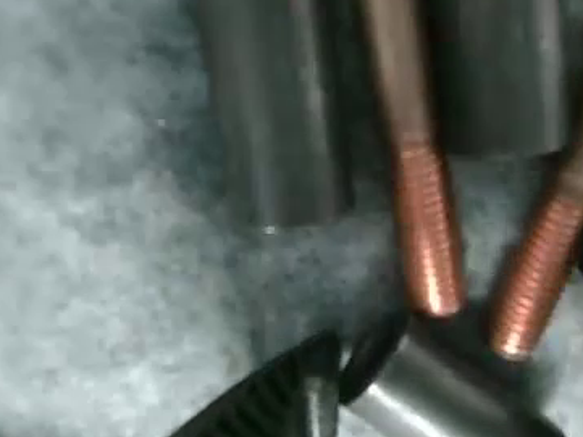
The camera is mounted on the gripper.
Operator: What's the distance to the point at 435,97 from the camera position?
Options: 9.9 centimetres | 4.6 centimetres
Robot: 9.9 centimetres
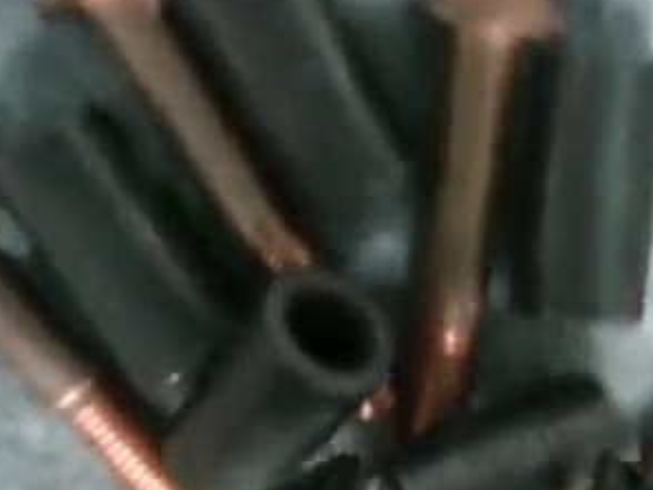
Operator: What's the distance to the point at 115,155 from the camera position?
Options: 12.9 centimetres | 7.5 centimetres
Robot: 12.9 centimetres
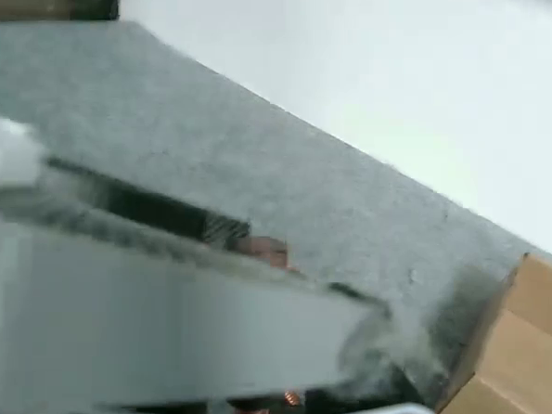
Operator: What's the distance to the point at 191,220 from the camera position?
Options: 3.3 centimetres | 6.4 centimetres | 12.3 centimetres
Robot: 12.3 centimetres
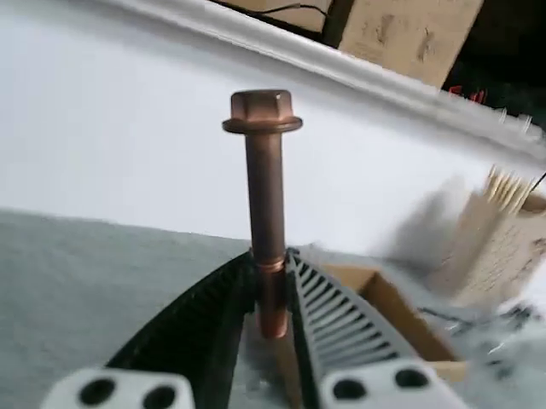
Operator: What's the distance to the point at 361,336 from the camera position?
Options: 12.5 centimetres | 8.7 centimetres | 6.1 centimetres | 18.0 centimetres
Robot: 8.7 centimetres
